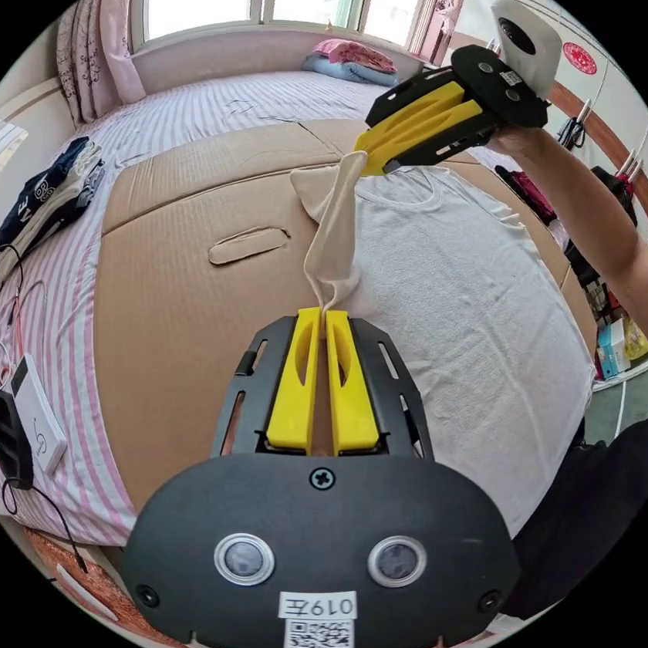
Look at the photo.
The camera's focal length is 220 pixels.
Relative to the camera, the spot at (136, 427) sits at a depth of 21.1 centimeters.
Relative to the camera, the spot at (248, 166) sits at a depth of 42.2 centimeters.
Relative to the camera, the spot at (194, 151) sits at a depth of 43.2 centimeters.
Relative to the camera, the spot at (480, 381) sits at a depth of 30.0 centimeters.
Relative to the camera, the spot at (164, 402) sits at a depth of 23.3 centimeters.
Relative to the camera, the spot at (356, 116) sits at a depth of 74.3 centimeters.
